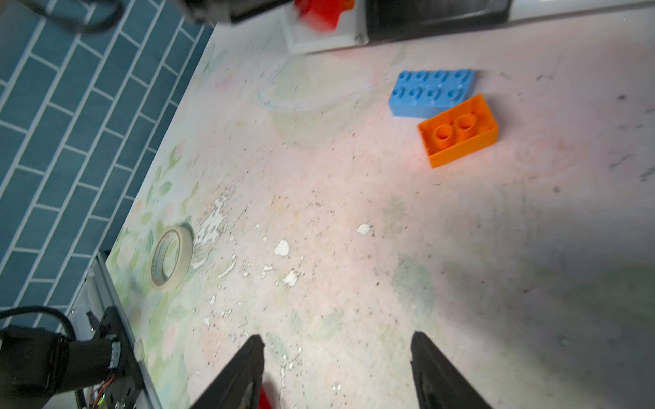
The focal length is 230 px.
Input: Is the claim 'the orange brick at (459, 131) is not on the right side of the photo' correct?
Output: no
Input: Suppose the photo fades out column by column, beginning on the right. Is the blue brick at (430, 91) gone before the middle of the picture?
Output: yes
